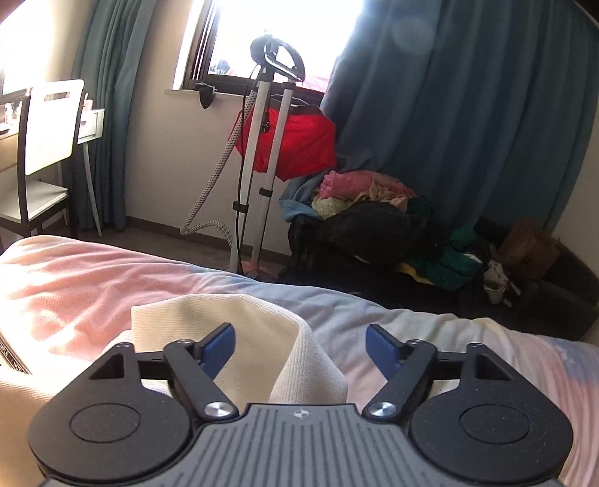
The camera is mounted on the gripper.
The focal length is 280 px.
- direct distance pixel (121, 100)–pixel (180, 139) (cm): 45.3
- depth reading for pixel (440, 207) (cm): 126.6
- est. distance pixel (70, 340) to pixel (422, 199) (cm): 125.2
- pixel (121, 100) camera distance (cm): 109.0
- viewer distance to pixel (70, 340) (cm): 20.8
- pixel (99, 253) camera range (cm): 30.6
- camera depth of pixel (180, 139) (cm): 126.8
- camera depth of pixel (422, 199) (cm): 112.7
